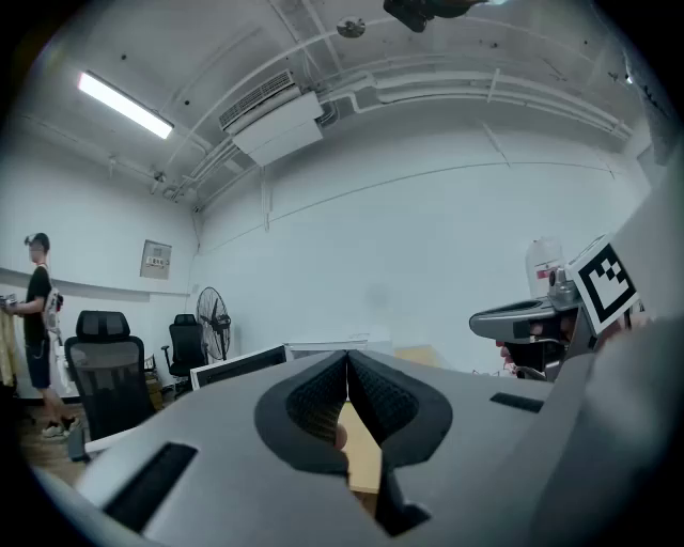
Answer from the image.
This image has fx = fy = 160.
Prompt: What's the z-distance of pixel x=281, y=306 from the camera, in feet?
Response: 4.9

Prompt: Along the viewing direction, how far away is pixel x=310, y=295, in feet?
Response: 4.6

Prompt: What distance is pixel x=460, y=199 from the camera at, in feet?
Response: 3.6

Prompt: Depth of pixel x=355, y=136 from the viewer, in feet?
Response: 5.0

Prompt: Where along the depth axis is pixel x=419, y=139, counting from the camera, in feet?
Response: 4.2

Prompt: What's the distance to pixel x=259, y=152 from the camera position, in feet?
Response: 4.7

